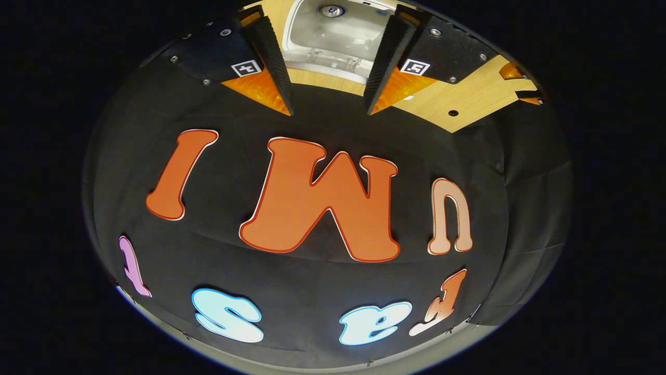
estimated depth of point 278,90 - 3.7 in.
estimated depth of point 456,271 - 13.7 in.
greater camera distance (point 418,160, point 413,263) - Point 418,160.
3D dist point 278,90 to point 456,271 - 25.2 in.
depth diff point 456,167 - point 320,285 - 10.1 in.
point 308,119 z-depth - 16.7 in.
